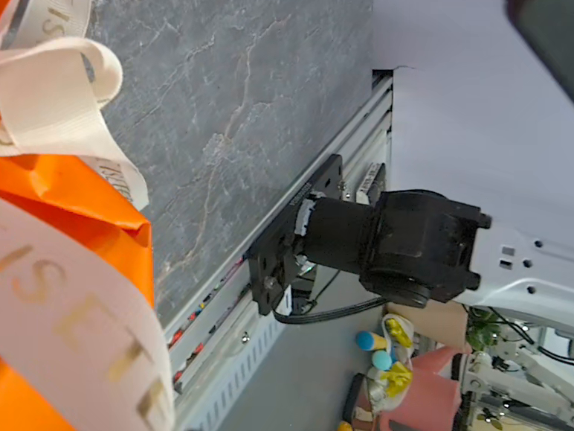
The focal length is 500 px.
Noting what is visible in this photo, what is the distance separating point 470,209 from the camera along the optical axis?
445 mm

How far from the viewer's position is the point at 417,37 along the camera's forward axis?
70.4 centimetres

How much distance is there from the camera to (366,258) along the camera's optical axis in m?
0.47

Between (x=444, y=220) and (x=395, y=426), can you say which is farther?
(x=395, y=426)

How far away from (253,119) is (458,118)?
0.44 m

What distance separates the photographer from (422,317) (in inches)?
36.06

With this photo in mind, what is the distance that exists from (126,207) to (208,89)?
0.612 ft

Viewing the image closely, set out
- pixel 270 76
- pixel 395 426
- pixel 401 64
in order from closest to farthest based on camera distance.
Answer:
pixel 270 76 < pixel 401 64 < pixel 395 426

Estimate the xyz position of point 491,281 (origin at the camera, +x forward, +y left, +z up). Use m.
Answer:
(0.437, -0.147, -0.045)

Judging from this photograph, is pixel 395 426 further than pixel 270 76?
Yes

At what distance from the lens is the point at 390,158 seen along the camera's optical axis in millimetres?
811

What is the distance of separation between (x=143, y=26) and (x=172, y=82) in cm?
4.1

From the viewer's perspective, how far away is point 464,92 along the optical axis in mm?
728

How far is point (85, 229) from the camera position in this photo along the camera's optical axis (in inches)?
5.93

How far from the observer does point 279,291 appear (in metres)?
0.48

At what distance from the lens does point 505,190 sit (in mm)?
787

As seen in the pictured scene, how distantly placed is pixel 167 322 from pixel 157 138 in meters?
0.12

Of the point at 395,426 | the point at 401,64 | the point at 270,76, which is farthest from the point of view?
the point at 395,426

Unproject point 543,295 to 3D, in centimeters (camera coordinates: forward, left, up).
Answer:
(43.9, -18.2, -5.4)

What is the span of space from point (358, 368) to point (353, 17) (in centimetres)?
48.9

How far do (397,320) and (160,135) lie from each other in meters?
0.69

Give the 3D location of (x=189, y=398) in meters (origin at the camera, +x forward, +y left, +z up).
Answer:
(0.382, 0.076, -0.128)
